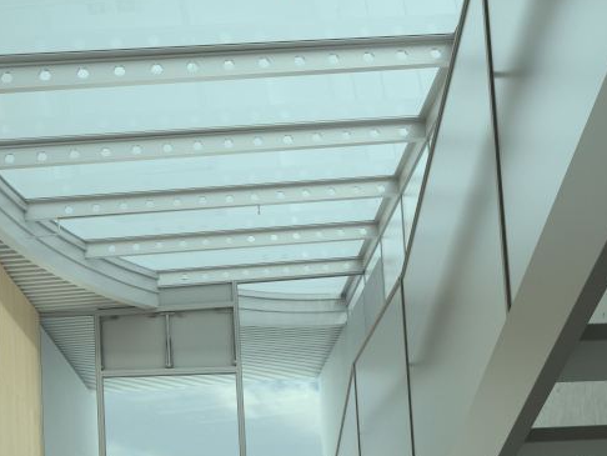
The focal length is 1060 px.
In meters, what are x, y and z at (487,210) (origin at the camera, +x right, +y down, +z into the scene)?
(0.48, -0.04, 2.81)

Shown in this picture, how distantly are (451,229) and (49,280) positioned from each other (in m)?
11.5

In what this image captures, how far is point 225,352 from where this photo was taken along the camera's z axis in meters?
15.8

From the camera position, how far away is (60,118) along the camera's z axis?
10630 millimetres

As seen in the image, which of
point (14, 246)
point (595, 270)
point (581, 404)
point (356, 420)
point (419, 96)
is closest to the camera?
point (595, 270)

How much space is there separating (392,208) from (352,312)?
2985 millimetres

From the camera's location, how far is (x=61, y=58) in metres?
9.48

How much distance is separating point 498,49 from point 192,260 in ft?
43.1

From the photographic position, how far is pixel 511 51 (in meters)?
2.60

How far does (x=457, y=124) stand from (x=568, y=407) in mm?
4042

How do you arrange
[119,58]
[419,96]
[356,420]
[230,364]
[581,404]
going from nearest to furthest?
[356,420]
[581,404]
[119,58]
[419,96]
[230,364]

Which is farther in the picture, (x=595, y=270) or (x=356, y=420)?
(x=356, y=420)

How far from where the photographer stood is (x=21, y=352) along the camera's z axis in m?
14.0

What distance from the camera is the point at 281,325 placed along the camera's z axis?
52.3ft

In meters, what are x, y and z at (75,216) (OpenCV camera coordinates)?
(-2.57, -0.08, 12.66)

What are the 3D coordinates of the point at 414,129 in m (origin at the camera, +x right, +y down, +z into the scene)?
(1.15, -0.99, 11.47)

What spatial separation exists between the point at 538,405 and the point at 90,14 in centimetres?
710

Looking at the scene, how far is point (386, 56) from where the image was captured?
9782 mm

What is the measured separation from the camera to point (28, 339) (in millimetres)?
14572

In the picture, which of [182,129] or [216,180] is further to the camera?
[216,180]

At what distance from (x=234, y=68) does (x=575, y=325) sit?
773 centimetres

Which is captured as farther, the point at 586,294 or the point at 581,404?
the point at 581,404

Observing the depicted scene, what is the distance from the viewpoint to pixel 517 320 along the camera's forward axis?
2.45 metres
